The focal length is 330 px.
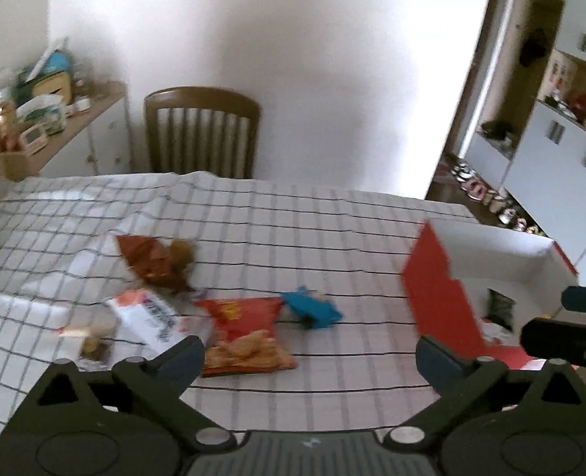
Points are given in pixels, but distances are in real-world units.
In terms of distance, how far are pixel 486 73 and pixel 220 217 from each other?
2957 mm

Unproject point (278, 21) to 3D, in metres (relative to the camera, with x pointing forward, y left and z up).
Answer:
(0.963, 0.060, 0.744)

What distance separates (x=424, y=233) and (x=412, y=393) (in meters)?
0.214

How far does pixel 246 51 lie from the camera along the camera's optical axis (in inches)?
40.38

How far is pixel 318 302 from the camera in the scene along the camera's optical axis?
367mm

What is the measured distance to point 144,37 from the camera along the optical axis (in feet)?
3.082

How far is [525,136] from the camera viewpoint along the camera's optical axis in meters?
2.004

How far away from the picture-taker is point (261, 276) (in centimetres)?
45.4

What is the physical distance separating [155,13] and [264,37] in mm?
408

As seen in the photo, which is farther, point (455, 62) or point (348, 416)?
point (455, 62)

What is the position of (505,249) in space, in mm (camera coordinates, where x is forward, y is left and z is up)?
(464, -346, -14)

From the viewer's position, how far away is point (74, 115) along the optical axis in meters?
0.821

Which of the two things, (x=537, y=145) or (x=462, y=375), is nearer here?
(x=462, y=375)

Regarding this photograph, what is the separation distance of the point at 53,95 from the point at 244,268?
79.1 cm

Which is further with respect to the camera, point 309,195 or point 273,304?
point 309,195

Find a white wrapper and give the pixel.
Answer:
[155,319]

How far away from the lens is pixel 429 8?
92.0 centimetres

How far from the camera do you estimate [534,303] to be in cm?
47.0
